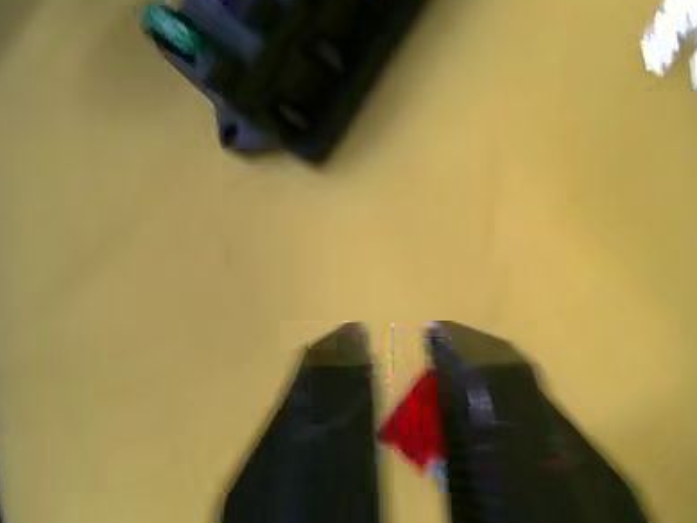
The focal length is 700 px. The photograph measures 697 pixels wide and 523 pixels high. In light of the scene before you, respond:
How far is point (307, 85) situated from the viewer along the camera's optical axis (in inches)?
6.23

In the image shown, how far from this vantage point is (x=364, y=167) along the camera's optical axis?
0.531ft

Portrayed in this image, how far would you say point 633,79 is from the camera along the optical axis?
12.9cm

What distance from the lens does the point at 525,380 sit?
0.259 ft

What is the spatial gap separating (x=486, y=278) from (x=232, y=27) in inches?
3.02

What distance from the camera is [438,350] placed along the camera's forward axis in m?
0.09

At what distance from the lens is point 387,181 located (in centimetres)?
15.8

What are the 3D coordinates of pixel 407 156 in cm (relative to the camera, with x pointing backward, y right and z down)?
(-15.6, 1.3, -2.3)

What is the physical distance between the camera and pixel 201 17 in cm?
15.8

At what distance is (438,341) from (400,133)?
74 millimetres

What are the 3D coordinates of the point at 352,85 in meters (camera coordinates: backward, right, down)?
(-0.159, 0.001, -0.040)

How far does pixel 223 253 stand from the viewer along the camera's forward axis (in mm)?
183

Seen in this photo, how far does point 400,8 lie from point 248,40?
34 millimetres

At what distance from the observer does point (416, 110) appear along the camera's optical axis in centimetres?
15.6

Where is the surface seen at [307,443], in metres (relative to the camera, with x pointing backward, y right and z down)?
(-0.070, -0.004, 0.018)

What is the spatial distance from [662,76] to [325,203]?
3.01 inches

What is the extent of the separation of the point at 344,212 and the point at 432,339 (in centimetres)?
7.1
